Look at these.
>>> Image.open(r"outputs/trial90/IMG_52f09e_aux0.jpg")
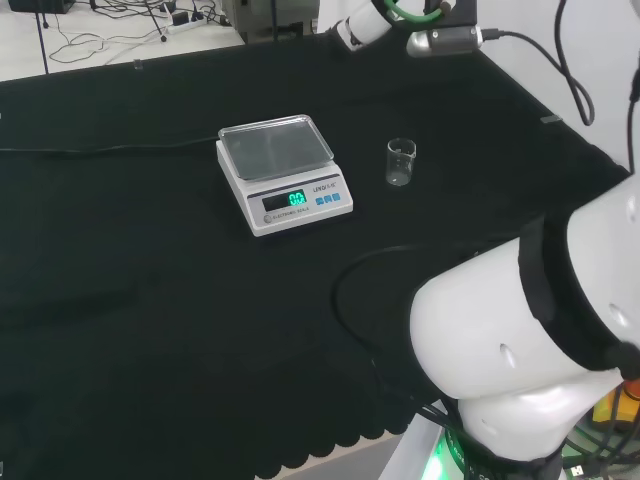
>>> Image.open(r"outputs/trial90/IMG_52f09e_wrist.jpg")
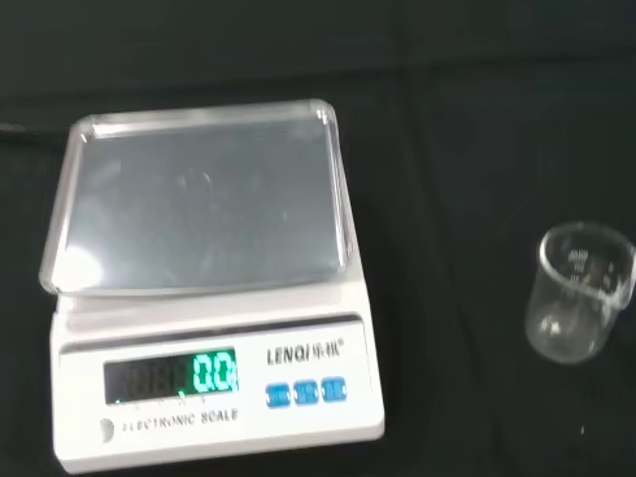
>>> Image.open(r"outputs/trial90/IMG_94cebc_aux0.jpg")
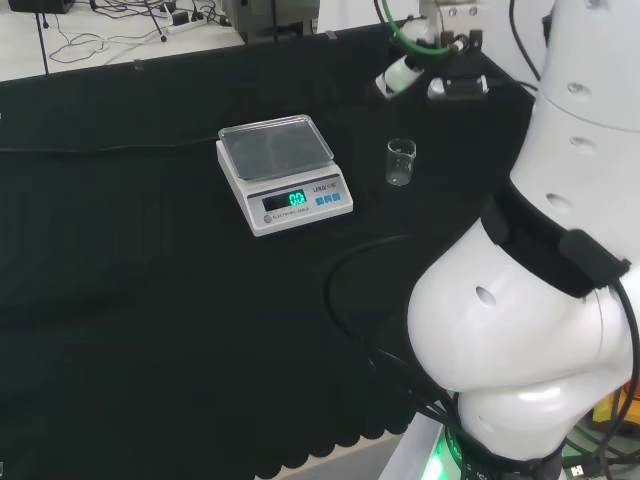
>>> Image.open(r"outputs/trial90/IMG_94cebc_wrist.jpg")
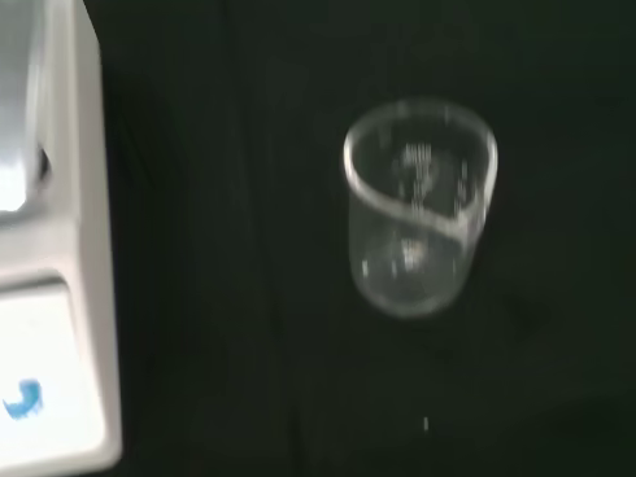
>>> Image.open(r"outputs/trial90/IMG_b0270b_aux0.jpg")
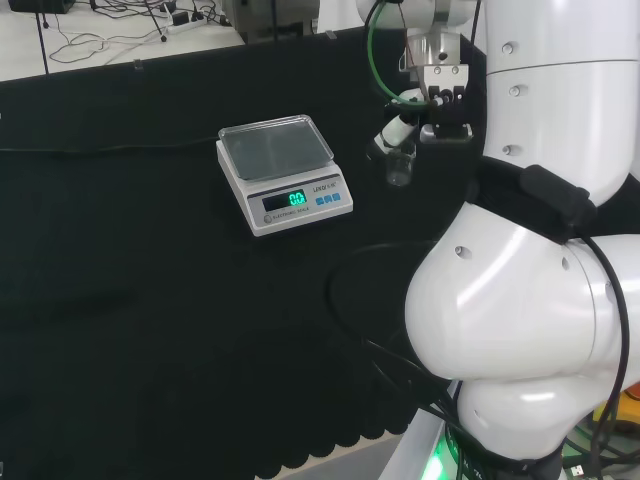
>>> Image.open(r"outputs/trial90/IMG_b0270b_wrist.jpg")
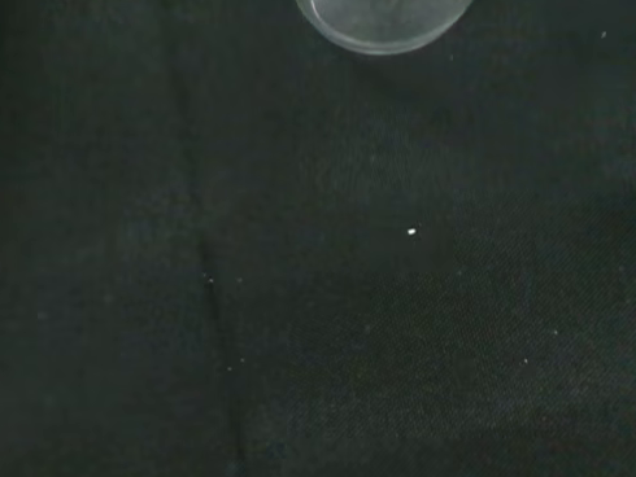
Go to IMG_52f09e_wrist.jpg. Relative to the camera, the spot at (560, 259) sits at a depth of 18.7 inches.
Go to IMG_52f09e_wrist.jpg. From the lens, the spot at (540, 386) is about 19.1 inches away.
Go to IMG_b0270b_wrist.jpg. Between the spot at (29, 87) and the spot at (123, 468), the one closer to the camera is the spot at (123, 468).
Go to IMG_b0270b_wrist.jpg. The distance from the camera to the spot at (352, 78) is 8.0 inches.
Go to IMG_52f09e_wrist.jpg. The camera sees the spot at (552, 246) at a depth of 18.4 inches.
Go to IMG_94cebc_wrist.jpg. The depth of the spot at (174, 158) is 14.9 inches.
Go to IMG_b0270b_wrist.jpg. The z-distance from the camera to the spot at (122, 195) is 7.8 inches.
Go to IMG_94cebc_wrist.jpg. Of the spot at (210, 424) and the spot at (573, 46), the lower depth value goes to the spot at (210, 424).
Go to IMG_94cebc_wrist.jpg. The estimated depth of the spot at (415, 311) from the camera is 12.8 inches.
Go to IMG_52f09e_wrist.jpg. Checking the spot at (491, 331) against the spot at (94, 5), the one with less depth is the spot at (491, 331).
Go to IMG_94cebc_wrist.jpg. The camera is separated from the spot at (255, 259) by 13.6 inches.
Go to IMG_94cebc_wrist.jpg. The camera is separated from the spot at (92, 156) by 13.1 inches.
